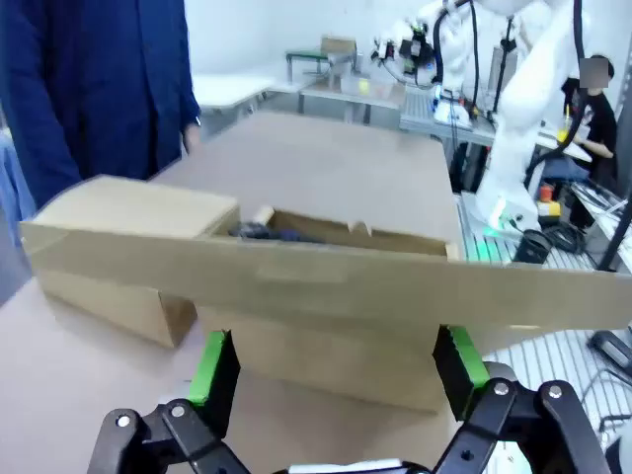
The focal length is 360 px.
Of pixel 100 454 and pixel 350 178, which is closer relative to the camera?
pixel 100 454

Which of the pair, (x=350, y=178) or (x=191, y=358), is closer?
(x=191, y=358)

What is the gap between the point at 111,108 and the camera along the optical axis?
1.769 feet

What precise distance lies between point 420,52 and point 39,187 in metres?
0.88

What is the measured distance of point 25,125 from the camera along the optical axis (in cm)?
39.2

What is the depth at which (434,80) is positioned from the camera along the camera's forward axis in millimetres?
870

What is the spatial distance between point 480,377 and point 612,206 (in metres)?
1.11

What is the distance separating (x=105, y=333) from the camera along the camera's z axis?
0.35m

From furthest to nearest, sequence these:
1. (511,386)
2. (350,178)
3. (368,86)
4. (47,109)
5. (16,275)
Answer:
(368,86), (16,275), (350,178), (47,109), (511,386)

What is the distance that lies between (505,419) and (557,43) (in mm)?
827

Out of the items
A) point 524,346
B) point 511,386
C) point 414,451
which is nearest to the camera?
point 511,386

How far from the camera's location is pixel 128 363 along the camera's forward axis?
32.5cm

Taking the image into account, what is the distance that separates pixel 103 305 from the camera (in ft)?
1.12

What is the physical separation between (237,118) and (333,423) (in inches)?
54.34

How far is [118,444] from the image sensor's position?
0.231 feet

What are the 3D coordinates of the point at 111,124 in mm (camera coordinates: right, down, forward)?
(-373, -214, 555)

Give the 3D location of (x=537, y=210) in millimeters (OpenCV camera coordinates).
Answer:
(606, -86, 849)

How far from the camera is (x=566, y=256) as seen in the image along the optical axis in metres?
0.81

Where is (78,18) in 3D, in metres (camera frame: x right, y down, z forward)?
(-0.387, -0.365, 0.407)

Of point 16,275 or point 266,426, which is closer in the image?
point 266,426

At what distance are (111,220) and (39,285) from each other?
0.16m

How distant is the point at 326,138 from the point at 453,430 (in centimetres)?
78.0

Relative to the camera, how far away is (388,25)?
2.88m
